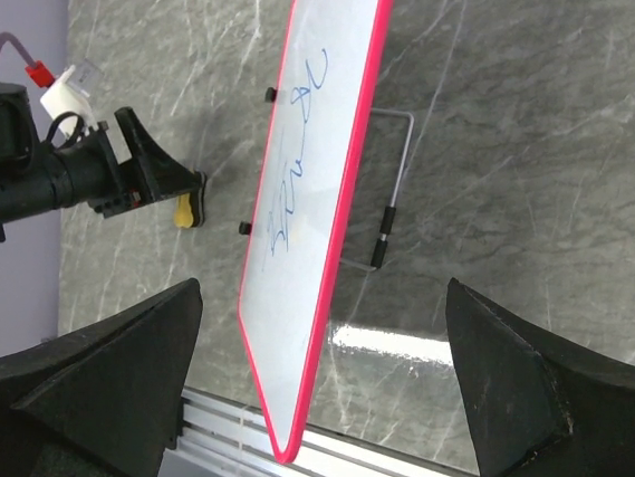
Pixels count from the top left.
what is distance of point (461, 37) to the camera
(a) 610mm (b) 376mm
(b)
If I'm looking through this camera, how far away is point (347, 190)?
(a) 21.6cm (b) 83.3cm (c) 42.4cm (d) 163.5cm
(a)
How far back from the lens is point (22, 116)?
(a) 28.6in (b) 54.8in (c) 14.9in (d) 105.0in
(c)
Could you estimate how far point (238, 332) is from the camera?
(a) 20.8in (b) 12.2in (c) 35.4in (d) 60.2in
(a)
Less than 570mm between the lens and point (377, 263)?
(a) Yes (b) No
(a)
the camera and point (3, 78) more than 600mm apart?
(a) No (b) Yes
(b)
